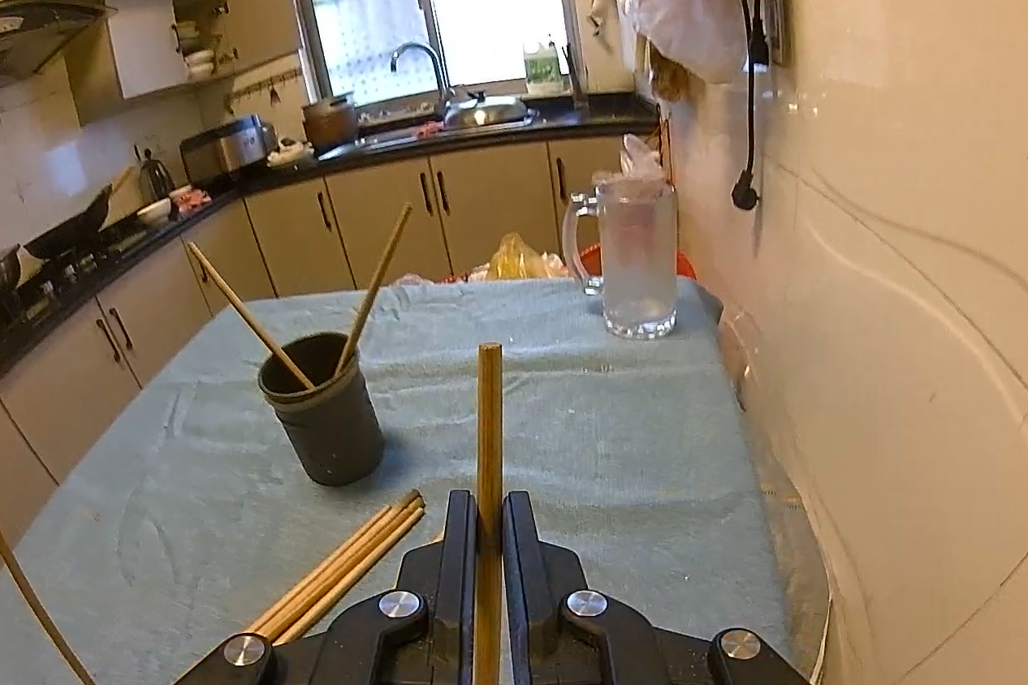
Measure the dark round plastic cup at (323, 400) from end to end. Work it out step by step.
Physical size ≈ 12.3 cm
Opposite edges: (294, 341), (361, 476)
Apparent size = √((361 − 294)² + (476 − 341)²) = 151 px
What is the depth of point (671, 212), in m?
0.43
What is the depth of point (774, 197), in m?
0.52
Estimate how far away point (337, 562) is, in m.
0.32
